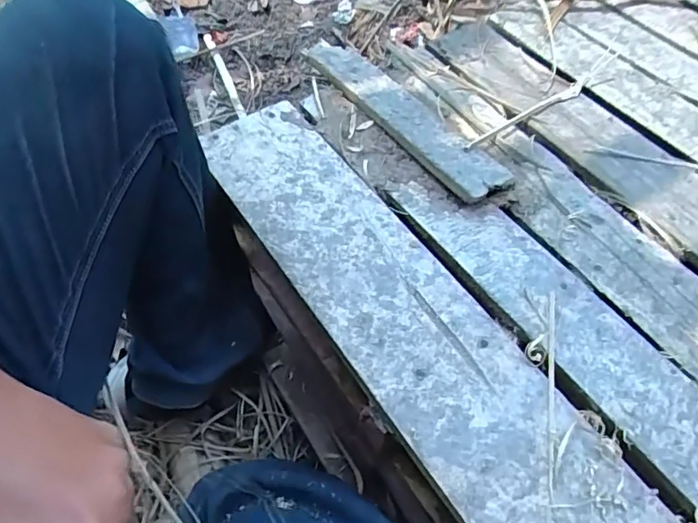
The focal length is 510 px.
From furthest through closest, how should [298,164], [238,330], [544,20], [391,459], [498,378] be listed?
[544,20], [238,330], [298,164], [391,459], [498,378]

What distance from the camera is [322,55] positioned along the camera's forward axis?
0.614 meters

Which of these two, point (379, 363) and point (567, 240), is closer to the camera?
point (379, 363)

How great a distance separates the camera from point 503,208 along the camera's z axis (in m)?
0.501

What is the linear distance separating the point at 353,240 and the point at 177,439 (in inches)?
14.74

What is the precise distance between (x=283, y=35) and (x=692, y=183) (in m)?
0.951

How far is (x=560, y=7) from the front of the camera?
0.699 m

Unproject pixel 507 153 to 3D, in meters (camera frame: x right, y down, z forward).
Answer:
(0.167, -0.114, 0.540)

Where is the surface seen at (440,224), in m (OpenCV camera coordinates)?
(0.087, -0.035, 0.492)

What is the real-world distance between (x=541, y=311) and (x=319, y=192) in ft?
0.763

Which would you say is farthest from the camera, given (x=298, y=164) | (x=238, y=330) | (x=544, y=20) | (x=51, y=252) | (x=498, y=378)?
(x=544, y=20)

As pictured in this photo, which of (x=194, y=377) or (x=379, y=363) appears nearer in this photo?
(x=379, y=363)

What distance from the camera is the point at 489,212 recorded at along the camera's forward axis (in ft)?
1.625

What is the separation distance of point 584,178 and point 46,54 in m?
0.487

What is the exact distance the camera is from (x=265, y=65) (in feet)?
3.751

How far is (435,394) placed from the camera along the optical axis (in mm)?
392

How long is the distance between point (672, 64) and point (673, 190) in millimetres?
235

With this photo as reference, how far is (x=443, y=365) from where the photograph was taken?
15.91 inches

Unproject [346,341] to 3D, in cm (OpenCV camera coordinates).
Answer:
(-0.2, 6.5, 41.6)

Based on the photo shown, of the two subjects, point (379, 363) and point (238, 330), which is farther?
point (238, 330)

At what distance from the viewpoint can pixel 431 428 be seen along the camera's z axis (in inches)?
14.82

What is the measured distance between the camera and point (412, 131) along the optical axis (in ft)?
1.774

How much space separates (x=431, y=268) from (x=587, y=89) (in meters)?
0.330
